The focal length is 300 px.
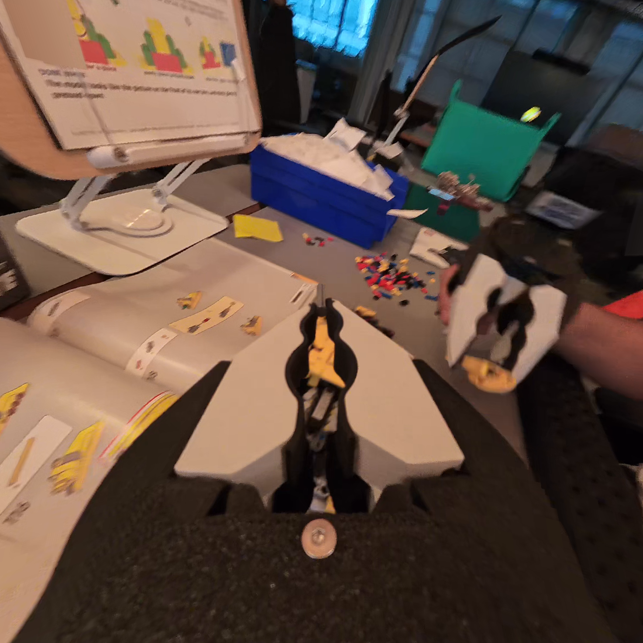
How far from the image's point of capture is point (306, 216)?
59.3 cm

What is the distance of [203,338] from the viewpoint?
284 mm

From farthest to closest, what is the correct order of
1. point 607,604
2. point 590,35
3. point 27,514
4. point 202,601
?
point 590,35 > point 607,604 > point 27,514 > point 202,601

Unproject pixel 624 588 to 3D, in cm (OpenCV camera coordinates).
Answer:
(22.7, 20.0, 21.1)

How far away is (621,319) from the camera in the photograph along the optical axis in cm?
38.6

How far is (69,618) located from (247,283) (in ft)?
1.247

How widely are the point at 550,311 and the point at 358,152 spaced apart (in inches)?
45.92

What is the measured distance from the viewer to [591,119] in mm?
5040

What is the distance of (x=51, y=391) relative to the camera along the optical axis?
0.204m

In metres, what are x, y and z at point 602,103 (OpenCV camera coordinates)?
(4.589, -3.547, 4.902)

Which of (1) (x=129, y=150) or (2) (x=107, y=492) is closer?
(2) (x=107, y=492)

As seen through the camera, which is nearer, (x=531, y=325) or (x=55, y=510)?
(x=55, y=510)

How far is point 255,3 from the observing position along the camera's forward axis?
589mm

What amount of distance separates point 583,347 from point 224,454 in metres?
0.486

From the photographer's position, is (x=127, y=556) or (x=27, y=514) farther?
(x=27, y=514)

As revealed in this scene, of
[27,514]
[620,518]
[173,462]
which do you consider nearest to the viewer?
[173,462]

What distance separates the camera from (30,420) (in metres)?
0.191

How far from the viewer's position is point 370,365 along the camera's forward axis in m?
0.093

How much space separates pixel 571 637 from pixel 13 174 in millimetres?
2524

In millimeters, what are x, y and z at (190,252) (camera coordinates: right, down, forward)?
(-182, -96, 422)

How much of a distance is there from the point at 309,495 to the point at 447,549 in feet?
0.611

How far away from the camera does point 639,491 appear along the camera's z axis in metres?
0.345

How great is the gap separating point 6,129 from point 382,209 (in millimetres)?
450
